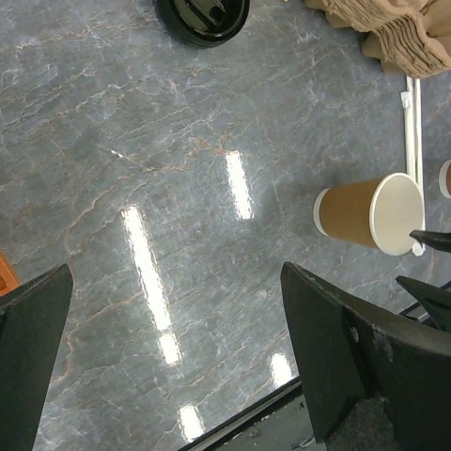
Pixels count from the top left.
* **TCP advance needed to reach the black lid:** 0.298 metres
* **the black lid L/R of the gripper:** Right
